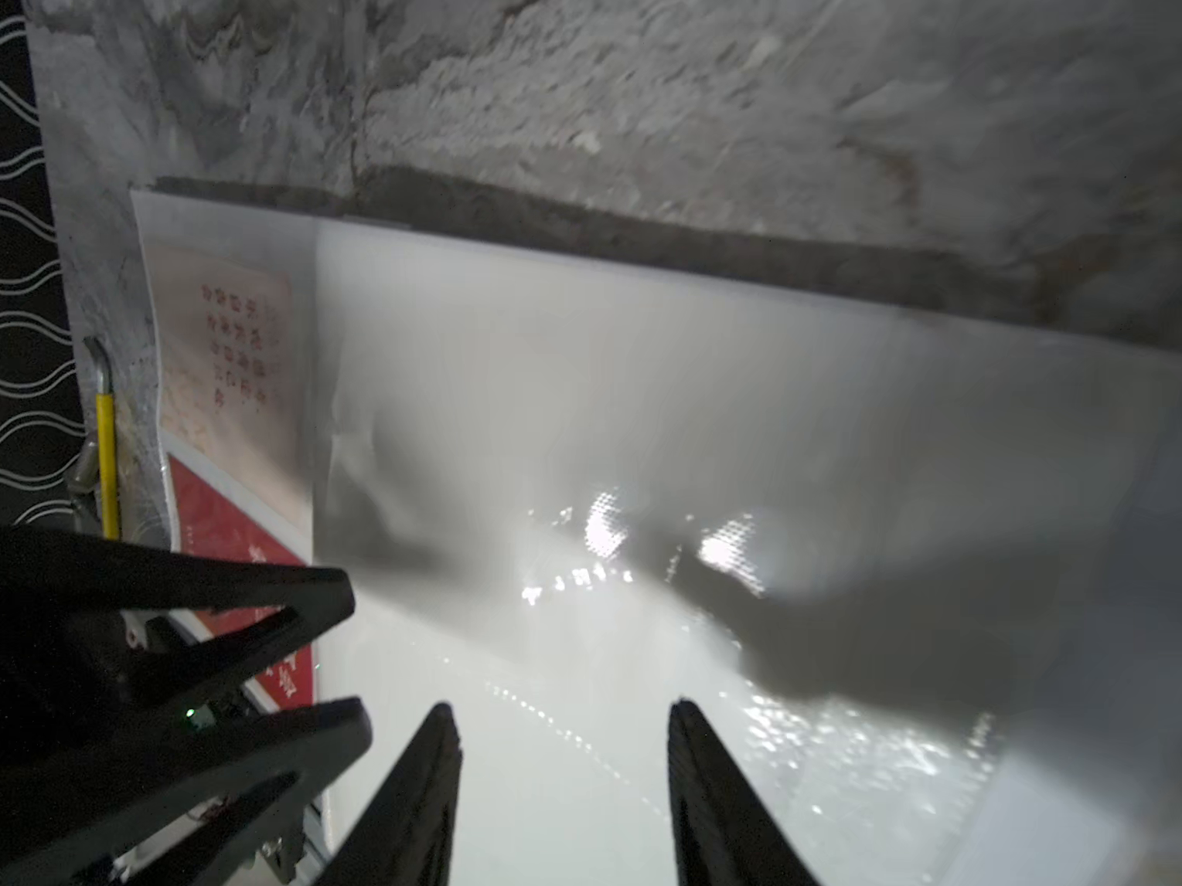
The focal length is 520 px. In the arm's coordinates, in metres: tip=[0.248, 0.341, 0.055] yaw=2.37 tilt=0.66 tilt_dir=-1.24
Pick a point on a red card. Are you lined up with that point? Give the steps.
Red card: pixel (220, 532)
Going straight down, the gripper lands at: (653, 645)
Error right in the image ≈ -0.245 m
Error up in the image ≈ -0.026 m (measured in the arm's xy plane; from this camera angle, the point appears above the landing spot)
Image right, in the arm's axes = (cos(yaw), sin(yaw)) = (cos(2.37), sin(2.37)) = (-0.717, 0.697)
Image up, in the arm's axes = (-sin(yaw), cos(yaw)) = (-0.697, -0.717)
Move = error right · image right + error up · image up = -0.245 · (-0.717, 0.697) + (-0.026) · (-0.697, -0.717) = (0.194, -0.152) m
New position = tip + move = (0.248, 0.341) + (0.194, -0.152) = (0.442, 0.189) m
Length of the move = √(0.194² + (-0.152)²) = 0.246 m
Lined up (within 0.02 m)? 0.246 ≥ 0.02, so no
